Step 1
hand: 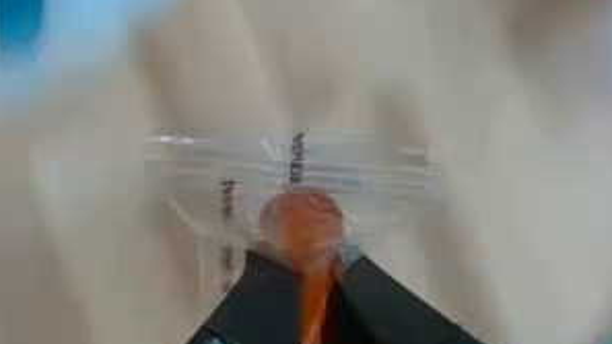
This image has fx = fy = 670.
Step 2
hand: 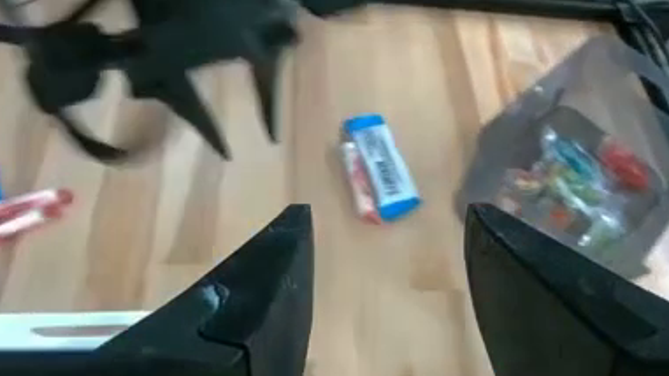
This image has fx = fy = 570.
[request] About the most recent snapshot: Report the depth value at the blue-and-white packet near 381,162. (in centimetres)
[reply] 44.9
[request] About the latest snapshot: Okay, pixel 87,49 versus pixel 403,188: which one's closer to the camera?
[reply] pixel 87,49
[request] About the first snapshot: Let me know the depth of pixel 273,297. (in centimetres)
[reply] 8.4
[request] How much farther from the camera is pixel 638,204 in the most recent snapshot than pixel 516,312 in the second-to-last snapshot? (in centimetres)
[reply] 21.6
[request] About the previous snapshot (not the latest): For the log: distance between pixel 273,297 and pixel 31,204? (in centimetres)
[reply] 14.4
